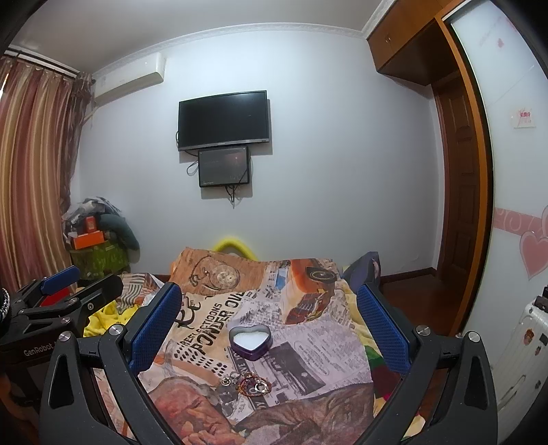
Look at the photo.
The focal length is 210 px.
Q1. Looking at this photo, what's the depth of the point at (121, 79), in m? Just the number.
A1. 1.287

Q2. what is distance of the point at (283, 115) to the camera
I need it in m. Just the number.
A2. 1.513

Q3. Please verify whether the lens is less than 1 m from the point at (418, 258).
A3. No.

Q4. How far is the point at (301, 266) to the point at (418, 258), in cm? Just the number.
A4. 158.4

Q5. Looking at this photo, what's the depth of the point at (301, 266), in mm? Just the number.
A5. 964

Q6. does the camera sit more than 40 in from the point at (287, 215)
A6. Yes.

